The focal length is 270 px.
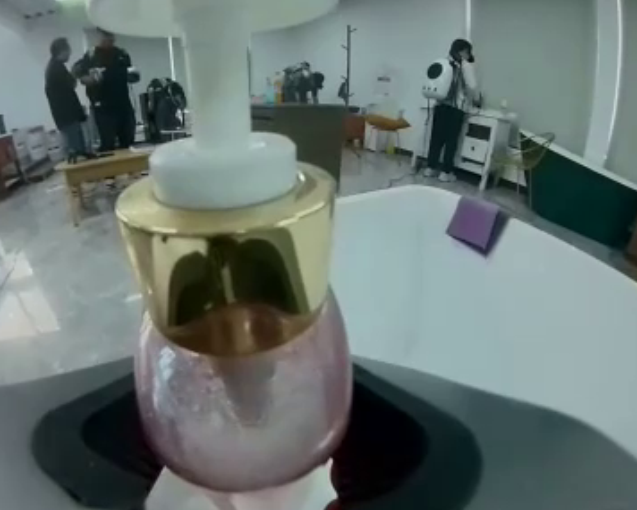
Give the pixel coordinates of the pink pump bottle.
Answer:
(235,369)

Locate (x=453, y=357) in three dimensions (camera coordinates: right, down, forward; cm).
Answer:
(36.0, 27.0, 69.6)

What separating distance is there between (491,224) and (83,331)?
1477 millimetres

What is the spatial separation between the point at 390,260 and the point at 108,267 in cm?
145.6

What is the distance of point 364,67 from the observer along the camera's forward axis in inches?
158.90

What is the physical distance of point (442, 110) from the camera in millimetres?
2852

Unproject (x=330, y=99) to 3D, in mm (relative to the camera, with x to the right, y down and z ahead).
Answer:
(337, -3076, 4900)

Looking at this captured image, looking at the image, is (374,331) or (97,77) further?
(97,77)

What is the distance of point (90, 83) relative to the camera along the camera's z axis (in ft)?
5.176

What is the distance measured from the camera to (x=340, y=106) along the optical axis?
147.4 centimetres

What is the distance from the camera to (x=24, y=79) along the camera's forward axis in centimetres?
234.8

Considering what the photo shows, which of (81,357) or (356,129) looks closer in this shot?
(81,357)

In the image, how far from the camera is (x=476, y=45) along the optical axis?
8.958ft

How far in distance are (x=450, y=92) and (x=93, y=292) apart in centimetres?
382.2

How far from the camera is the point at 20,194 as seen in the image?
2027 mm

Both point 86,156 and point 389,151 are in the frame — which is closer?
point 86,156

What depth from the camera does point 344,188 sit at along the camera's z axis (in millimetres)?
2528

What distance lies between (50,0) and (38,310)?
5.341m
